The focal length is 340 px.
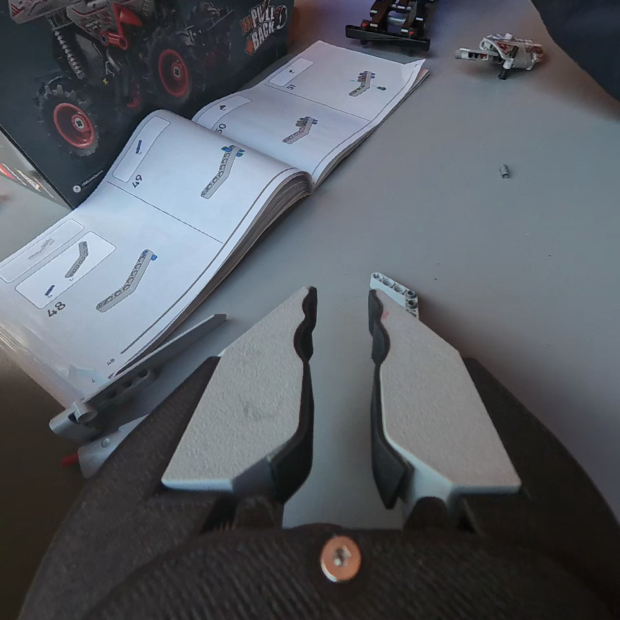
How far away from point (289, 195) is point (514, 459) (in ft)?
0.669

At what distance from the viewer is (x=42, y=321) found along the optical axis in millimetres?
207

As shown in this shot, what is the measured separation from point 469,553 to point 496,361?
147mm

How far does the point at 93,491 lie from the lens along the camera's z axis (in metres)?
0.065

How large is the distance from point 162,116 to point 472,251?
0.783 feet

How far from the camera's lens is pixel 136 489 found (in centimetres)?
6.5

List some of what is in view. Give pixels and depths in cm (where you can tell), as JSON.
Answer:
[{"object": "light grey Lego beam", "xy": [397, 293]}, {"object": "loose grey pin", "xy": [504, 172], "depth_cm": 24.3}, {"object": "open instruction booklet", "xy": [160, 225], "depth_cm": 23.0}, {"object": "Lego set box", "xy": [94, 29], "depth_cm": 22.1}, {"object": "grey table", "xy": [508, 312], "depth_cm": 18.5}, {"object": "small sub-assembly", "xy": [504, 51], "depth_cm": 29.7}]

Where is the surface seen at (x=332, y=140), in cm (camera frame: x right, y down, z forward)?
(2.1, -13.1, 26.9)

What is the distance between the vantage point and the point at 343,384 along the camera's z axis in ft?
0.569

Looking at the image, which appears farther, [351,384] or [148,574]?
[351,384]

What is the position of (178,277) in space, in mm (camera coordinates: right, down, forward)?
(-75, -18, 209)

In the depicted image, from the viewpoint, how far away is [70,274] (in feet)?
0.733

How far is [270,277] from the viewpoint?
21.4 centimetres

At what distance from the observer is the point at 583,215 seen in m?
0.218

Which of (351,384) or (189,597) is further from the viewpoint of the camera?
(351,384)

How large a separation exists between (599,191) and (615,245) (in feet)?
0.171

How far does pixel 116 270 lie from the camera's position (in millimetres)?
220
